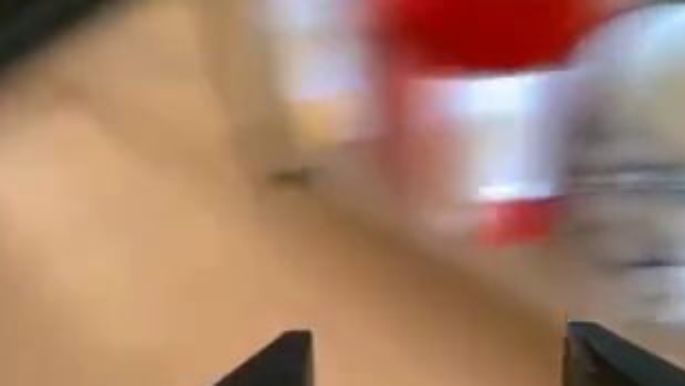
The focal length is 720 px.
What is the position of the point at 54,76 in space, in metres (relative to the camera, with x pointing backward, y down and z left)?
(-0.491, -0.076, 0.190)

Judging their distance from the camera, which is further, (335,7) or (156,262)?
(156,262)

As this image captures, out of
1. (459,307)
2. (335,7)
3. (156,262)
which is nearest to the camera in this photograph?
(335,7)

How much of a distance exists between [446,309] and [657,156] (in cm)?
16.7

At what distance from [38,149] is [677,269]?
372 millimetres

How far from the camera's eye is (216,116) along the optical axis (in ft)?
1.487

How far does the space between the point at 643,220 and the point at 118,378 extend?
0.824 ft

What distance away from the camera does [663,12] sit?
244 mm

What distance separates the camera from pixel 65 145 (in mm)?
449

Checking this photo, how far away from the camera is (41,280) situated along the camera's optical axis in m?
0.386

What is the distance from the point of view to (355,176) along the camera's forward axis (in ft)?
1.063

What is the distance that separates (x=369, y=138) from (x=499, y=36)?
0.199 feet

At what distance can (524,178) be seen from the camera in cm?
24.3

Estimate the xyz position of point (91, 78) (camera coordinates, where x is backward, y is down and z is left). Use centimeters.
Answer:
(-48.6, -7.4, 16.4)

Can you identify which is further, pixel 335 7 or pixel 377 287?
pixel 377 287

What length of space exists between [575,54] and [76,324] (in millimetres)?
271

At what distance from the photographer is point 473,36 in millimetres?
252

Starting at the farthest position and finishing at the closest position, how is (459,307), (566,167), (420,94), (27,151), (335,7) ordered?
(27,151), (459,307), (335,7), (420,94), (566,167)

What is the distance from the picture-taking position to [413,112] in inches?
9.80

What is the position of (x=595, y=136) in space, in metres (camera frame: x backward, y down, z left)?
(-0.213, -0.017, -0.075)

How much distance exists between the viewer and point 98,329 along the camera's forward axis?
0.363 meters

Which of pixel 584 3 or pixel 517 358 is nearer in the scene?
pixel 584 3

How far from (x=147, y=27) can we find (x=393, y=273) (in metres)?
0.268
